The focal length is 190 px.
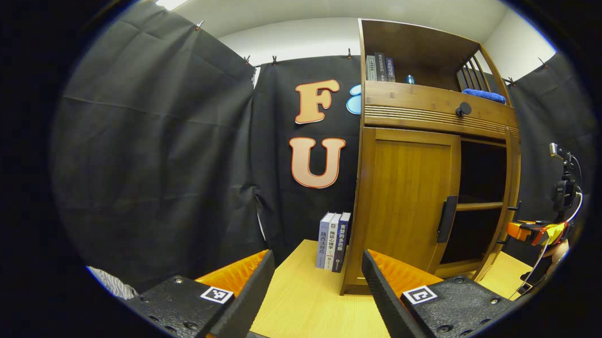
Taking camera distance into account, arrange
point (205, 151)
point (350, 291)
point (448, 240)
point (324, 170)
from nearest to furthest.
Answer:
point (448, 240) → point (350, 291) → point (205, 151) → point (324, 170)

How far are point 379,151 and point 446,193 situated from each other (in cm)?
23.2

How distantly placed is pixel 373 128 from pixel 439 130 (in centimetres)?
19.1

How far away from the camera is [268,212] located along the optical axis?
120.2 cm

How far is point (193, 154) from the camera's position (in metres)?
0.764

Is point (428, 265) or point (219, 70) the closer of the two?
point (428, 265)

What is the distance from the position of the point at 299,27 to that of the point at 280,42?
0.225 m

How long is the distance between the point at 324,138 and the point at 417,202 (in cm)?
74.1

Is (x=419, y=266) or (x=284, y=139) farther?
(x=284, y=139)

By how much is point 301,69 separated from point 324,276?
55.25 inches

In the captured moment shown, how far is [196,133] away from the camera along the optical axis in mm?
772

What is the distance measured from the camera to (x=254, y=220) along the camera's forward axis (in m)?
1.120

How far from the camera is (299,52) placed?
1.160m

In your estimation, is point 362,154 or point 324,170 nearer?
point 362,154

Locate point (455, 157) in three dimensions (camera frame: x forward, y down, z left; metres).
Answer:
(0.358, -0.033, -0.410)

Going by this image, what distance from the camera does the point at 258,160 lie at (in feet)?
3.885

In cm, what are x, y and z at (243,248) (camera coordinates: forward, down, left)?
(102.9, 57.6, 38.1)

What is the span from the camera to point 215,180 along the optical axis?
36.34 inches

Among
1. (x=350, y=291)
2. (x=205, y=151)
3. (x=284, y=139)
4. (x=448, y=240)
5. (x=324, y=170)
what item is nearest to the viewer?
(x=448, y=240)

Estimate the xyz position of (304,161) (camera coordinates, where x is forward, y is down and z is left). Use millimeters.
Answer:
(1099, -50, -18)

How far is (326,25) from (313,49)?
0.269 meters

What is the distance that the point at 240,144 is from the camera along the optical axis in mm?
1103

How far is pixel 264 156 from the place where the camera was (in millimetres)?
1182
